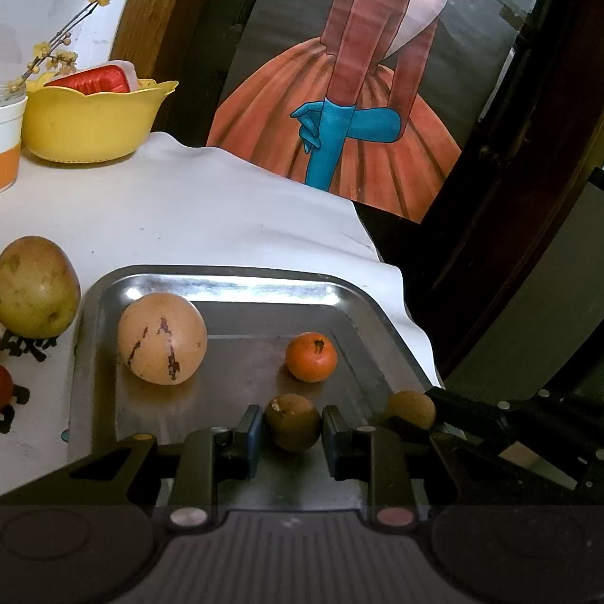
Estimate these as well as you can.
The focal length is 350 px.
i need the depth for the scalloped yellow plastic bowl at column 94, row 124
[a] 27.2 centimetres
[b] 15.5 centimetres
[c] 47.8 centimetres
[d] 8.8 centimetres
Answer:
a
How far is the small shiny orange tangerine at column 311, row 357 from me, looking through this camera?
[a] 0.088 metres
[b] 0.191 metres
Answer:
b
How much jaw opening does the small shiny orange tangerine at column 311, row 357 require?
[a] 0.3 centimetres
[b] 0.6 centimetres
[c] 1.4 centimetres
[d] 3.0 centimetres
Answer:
d
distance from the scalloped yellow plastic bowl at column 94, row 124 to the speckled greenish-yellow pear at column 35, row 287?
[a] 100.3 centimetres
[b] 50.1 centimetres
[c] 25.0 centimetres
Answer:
c
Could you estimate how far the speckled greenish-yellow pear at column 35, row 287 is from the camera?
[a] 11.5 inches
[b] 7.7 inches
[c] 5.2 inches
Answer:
c
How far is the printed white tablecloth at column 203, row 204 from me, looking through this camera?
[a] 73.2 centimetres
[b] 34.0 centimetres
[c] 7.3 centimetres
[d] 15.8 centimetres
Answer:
b
